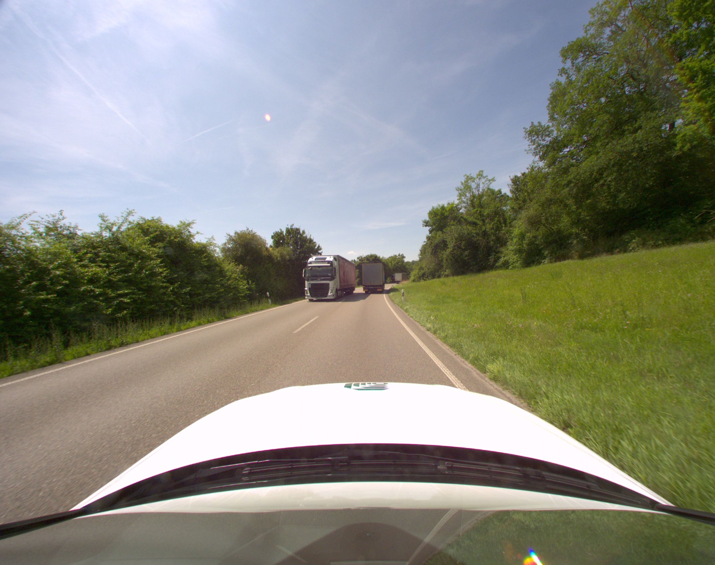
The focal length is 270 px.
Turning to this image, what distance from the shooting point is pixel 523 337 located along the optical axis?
662 cm

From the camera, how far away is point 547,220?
24.7 metres

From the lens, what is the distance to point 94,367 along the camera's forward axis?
5.21m

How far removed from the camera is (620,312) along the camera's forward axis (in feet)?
20.6

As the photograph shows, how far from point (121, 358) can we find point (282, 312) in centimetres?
848

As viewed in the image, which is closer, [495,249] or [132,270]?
[132,270]

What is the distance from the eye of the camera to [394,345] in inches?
252

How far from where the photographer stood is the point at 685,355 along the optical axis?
4075mm

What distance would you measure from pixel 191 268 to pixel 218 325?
5171mm

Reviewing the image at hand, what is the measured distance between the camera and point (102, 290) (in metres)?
8.20

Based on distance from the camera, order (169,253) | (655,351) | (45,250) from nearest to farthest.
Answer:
(655,351)
(45,250)
(169,253)

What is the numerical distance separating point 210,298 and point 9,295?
7.40m

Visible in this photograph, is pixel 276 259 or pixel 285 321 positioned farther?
pixel 276 259

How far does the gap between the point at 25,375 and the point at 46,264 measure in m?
4.23

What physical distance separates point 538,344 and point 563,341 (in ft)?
3.38

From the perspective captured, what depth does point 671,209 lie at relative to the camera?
17.9 metres

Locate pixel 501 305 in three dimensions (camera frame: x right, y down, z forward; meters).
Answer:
(5.34, 0.94, 10.25)

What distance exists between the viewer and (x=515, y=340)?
629 cm

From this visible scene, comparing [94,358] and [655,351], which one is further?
[94,358]

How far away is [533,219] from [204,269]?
27.0 metres

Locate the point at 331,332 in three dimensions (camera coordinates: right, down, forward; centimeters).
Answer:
(-96, 159, 829)

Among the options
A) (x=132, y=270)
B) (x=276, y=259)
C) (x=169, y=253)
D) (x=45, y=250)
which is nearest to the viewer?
(x=45, y=250)

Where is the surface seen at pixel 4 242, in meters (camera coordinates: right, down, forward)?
(-8.42, -0.88, 6.29)
